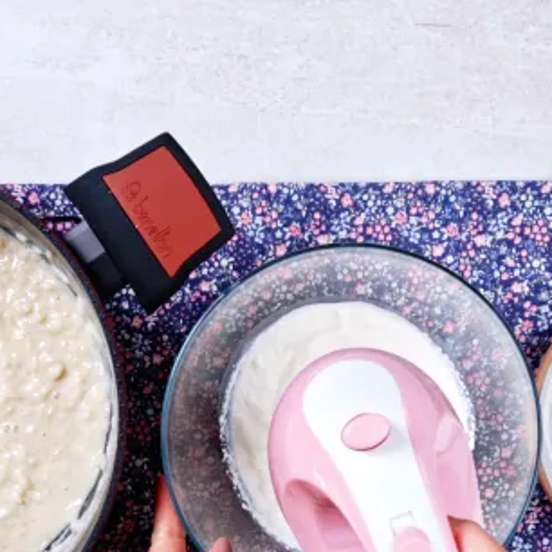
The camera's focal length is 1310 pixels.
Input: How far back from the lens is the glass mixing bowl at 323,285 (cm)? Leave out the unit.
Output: 69.9
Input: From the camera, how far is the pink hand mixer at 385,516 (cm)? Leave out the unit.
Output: 54.7
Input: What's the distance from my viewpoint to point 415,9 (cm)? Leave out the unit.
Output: 74.8
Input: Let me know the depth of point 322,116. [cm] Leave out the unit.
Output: 74.5
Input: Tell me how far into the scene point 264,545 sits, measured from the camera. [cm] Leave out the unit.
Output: 69.8
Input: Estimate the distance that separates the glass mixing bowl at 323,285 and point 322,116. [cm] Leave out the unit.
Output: 11.1
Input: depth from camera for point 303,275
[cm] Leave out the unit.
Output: 69.5
